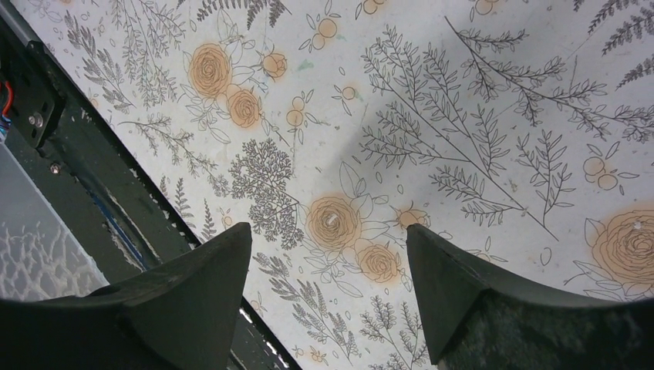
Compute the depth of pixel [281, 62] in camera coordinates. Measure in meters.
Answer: about 0.227 m
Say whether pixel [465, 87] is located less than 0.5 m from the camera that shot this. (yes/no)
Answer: yes
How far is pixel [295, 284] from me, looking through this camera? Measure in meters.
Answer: about 0.256 m
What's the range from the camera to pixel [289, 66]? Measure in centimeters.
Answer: about 22.6 cm
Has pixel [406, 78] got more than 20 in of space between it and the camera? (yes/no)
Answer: no
